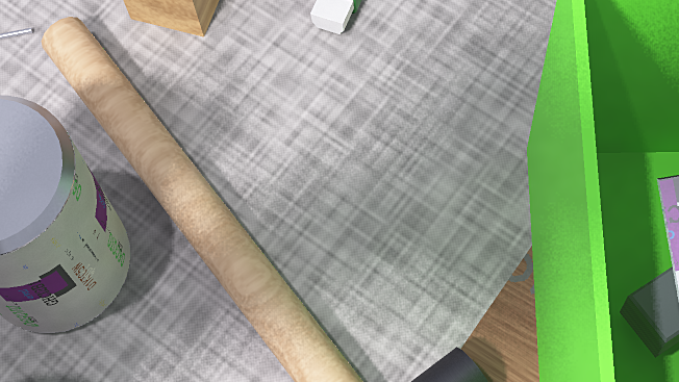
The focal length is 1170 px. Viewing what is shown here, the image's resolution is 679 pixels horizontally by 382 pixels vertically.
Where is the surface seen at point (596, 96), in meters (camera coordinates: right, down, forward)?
(0.115, -0.043, 0.525)

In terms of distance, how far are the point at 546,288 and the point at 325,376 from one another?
0.105m

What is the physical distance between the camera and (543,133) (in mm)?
514

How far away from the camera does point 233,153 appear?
594 millimetres

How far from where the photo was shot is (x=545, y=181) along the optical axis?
1.665 ft

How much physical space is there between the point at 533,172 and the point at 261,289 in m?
0.140

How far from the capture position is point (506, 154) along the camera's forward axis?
58.5 cm

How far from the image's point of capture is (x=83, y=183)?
0.490m

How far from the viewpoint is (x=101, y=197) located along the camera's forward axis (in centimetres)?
52.2

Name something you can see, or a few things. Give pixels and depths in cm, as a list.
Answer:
- can [15, 212]: 46.6 cm
- hammer [263, 289]: 53.6 cm

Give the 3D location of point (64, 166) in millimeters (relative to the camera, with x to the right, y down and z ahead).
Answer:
(-112, -10, 474)

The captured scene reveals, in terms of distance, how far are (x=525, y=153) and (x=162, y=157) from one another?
0.180 m

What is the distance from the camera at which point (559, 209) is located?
45.9 cm

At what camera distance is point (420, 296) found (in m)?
0.558
